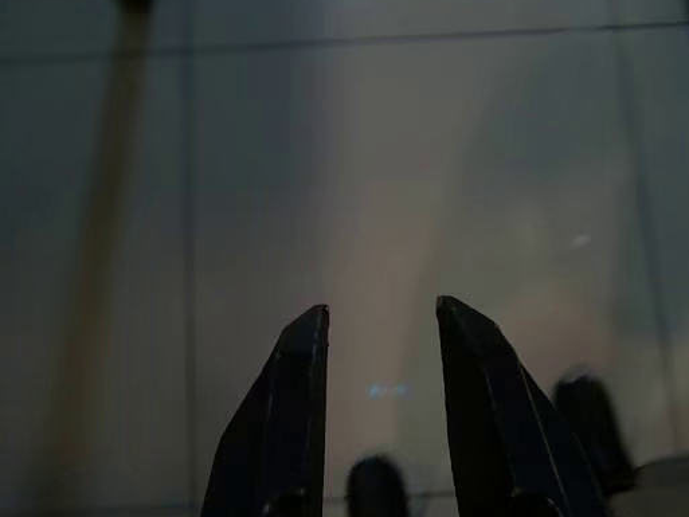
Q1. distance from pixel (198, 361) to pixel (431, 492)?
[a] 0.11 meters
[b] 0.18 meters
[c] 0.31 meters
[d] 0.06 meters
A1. [c] 0.31 meters

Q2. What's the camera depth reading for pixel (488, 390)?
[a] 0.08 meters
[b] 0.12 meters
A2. [a] 0.08 meters

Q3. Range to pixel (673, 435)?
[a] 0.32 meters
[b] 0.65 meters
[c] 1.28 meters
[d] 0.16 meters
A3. [b] 0.65 meters

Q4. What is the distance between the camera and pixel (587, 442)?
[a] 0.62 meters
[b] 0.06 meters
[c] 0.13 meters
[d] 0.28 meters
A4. [a] 0.62 meters

